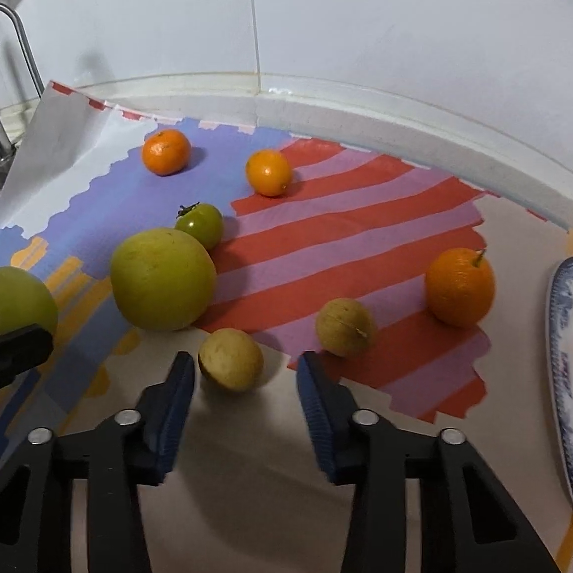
Q: For this image, determine the depth of the small tan fruit near (347, 330). Round it.
A: about 12 cm
Q: Width of the large yellow-green fruit near (162, 272) please. Round it.
A: about 5 cm
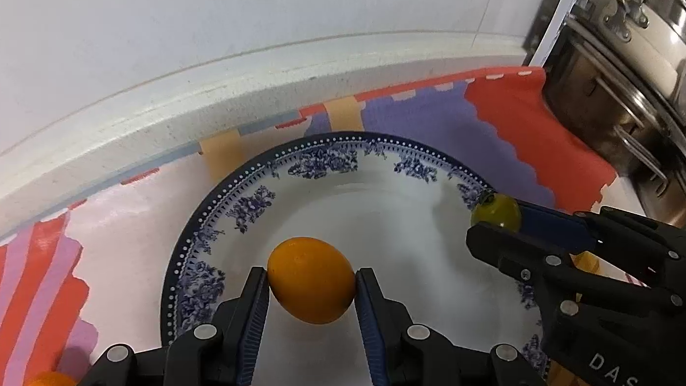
Q: For this image, determine the depth of the orange fruit near (310, 277). Round it.
A: about 10 cm
Q: Width of the orange fruit near (310, 277) please. Round it.
A: about 4 cm
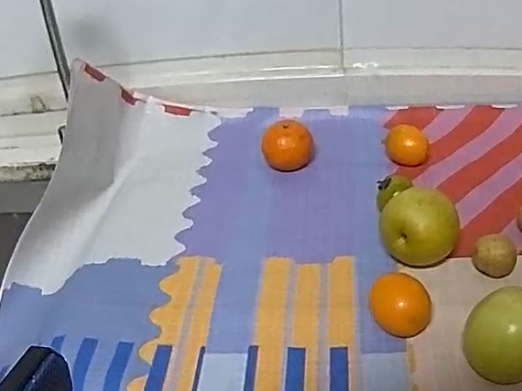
Q: For this image, determine the depth of the green apple near (418, 224). Round it.
A: about 32 cm
Q: Width of the green apple near (418, 224) please. Round it.
A: about 5 cm
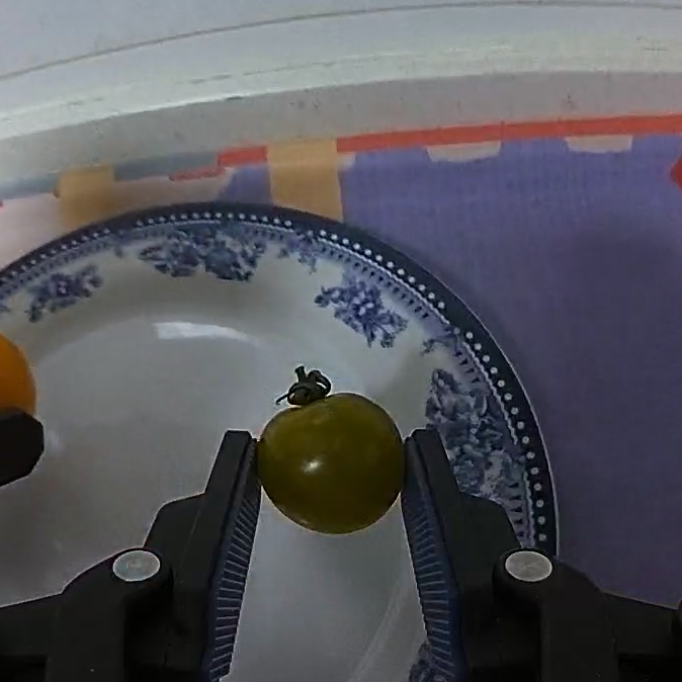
Q: For this image, determine the depth of the green tomato near (334, 453). Round it.
A: about 10 cm
